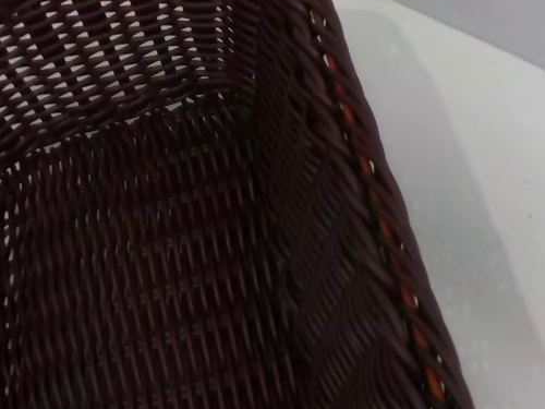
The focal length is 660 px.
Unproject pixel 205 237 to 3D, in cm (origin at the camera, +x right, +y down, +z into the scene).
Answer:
(-3.1, 1.5, 30.6)

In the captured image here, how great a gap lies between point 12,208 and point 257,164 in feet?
0.43

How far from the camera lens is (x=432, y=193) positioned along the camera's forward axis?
31.0 cm

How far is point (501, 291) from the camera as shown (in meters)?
0.28

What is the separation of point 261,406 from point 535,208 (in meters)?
0.15

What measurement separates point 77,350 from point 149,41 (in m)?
0.15

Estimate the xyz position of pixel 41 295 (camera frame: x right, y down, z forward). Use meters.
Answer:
(-0.109, 0.043, 0.311)

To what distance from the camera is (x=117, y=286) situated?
0.30 meters

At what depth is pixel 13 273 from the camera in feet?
1.05

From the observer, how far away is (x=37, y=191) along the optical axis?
1.111ft

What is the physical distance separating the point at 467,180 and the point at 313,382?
120mm

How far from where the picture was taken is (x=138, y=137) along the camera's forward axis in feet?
1.11

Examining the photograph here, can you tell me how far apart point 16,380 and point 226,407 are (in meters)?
0.10

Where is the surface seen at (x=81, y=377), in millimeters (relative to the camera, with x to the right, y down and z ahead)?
(-84, 76, 287)

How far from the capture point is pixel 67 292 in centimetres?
30.8

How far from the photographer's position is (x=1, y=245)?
328 mm

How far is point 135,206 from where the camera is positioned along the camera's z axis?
0.32 m

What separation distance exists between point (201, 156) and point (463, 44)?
0.485 ft
